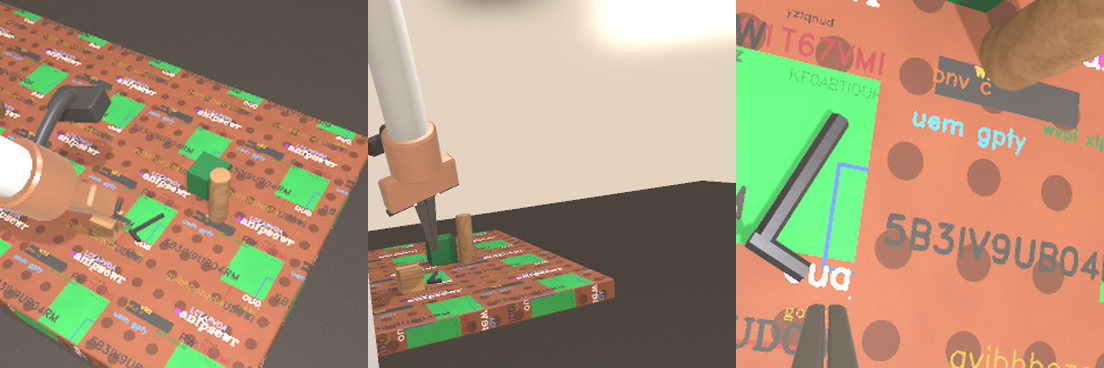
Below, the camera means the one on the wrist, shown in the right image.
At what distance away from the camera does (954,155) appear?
24.0cm

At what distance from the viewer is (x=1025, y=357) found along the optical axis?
244 mm

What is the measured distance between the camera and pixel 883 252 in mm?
224

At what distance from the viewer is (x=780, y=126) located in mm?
213

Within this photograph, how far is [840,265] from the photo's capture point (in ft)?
0.71

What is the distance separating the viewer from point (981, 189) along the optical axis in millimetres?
243

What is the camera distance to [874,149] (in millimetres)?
227

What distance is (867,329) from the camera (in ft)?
0.72

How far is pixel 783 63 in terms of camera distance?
21.6 centimetres
